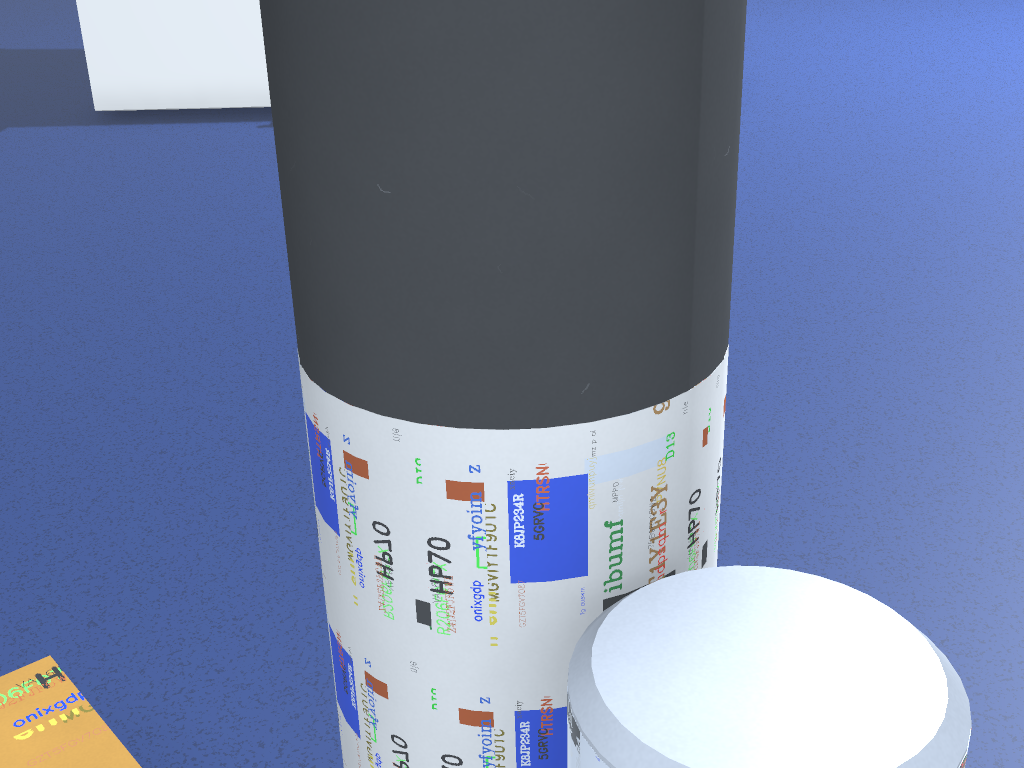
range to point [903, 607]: 41.6 cm
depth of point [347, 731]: 26.4 cm
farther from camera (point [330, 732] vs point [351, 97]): Point [330, 732]
